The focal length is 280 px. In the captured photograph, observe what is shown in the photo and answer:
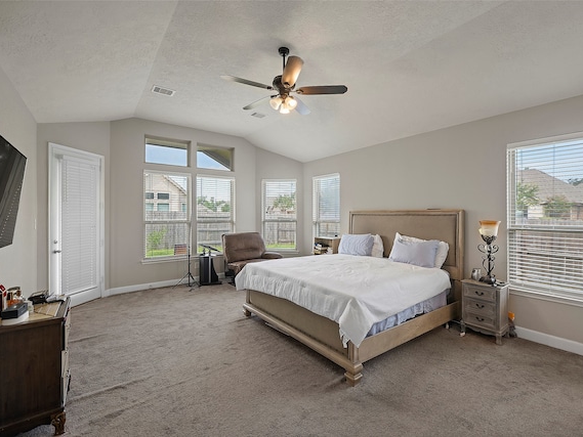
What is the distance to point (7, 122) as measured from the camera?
2.71 m

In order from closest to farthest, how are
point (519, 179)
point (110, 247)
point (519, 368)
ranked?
point (519, 368)
point (519, 179)
point (110, 247)

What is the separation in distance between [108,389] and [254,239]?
152 inches

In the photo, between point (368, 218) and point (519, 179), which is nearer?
point (519, 179)

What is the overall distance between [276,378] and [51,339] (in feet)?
5.59

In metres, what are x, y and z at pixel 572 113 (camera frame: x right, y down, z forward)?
(3.05, -1.14, 2.96)

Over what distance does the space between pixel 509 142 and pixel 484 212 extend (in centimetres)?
91

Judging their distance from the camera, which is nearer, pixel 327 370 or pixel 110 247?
pixel 327 370

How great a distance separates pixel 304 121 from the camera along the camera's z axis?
5093mm

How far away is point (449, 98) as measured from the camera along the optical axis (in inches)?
138

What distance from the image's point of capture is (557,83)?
284cm

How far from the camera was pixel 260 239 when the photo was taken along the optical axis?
20.2ft

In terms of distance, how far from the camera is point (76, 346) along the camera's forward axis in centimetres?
317

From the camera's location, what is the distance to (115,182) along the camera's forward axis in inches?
205

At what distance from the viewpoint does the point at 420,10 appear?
237 cm

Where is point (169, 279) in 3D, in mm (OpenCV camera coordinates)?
(-2443, 1242, 5783)

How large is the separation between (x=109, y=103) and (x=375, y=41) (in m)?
3.76

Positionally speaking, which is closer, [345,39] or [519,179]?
[345,39]

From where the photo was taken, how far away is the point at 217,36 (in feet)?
9.60

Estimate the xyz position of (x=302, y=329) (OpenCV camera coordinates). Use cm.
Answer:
(13, 121, 307)

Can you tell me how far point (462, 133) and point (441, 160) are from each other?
447mm

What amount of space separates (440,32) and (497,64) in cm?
77

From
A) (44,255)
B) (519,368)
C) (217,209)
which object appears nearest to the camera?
(519,368)
